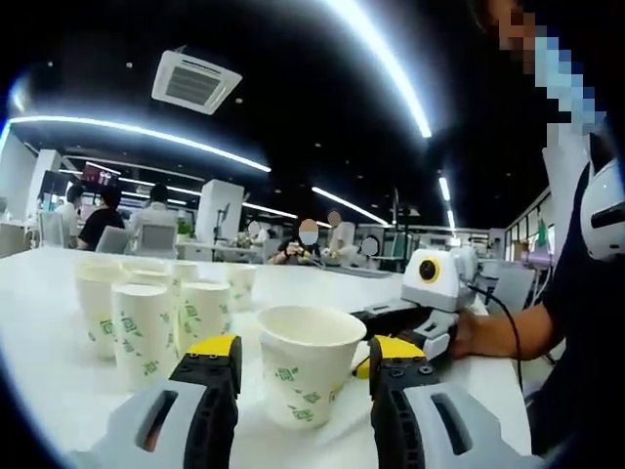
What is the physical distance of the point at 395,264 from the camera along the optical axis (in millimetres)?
2023

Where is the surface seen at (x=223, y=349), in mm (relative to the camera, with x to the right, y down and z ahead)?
(-44, 52, 88)

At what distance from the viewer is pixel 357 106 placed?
215.7 cm

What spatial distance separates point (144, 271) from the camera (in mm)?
185

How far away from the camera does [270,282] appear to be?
0.700 metres

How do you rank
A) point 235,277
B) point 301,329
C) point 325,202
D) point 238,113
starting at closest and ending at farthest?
point 301,329
point 235,277
point 238,113
point 325,202

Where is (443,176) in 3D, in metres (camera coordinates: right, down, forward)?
(2.626, -1.342, 3.288)

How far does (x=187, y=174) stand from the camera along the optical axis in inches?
180.39

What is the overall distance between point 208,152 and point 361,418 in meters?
4.576

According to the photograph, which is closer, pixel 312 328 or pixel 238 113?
pixel 312 328

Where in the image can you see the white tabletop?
[58, 390]

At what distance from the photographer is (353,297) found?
60.1 cm

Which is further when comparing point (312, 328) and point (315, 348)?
point (312, 328)

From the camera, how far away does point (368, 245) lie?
2.311m

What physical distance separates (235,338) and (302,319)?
6.1 cm

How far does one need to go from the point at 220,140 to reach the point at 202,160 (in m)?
1.176

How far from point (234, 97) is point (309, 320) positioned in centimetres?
293.4

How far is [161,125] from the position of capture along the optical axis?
2.418 meters
